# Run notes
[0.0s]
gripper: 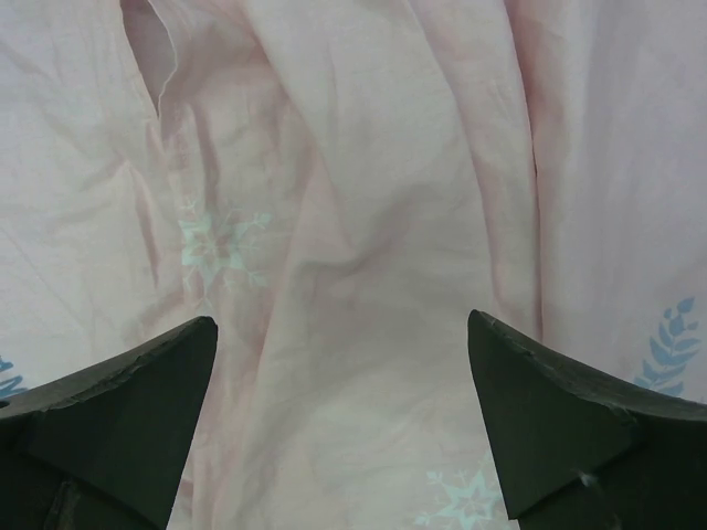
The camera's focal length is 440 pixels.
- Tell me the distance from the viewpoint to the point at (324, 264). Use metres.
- 0.217 m.
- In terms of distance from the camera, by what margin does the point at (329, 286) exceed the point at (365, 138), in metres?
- 0.033 m.
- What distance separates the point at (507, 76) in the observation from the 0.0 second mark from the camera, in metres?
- 0.189 m.
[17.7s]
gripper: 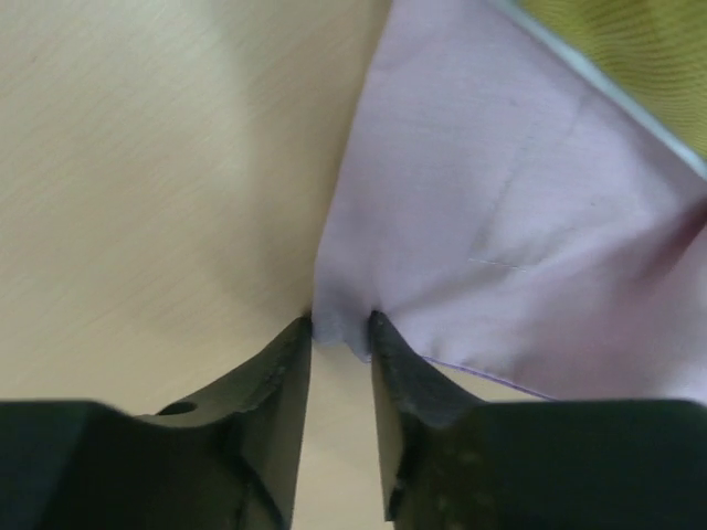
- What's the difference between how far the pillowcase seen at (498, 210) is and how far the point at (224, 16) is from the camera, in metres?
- 0.026 m.
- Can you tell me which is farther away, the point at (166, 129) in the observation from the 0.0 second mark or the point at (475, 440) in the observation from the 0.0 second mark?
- The point at (475, 440) in the observation from the 0.0 second mark.
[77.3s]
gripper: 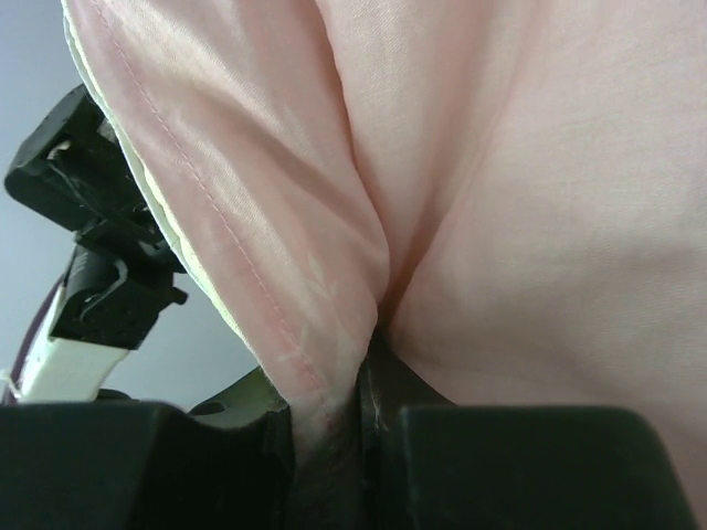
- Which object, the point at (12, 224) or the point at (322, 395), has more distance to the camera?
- The point at (12, 224).
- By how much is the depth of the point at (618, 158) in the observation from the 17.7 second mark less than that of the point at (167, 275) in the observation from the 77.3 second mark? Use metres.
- 0.178 m.
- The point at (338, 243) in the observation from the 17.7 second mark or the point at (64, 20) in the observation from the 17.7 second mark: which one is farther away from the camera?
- The point at (338, 243) in the observation from the 17.7 second mark.
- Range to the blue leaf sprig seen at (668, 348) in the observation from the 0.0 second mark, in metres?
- 0.232 m.
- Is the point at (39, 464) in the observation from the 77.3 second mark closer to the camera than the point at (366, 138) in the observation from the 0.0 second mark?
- Yes.
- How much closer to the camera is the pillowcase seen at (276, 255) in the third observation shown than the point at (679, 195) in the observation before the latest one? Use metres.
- 0.021 m.
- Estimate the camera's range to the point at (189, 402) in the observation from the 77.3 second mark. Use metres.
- 0.803 m.
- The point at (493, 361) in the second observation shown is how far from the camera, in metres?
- 0.152 m.
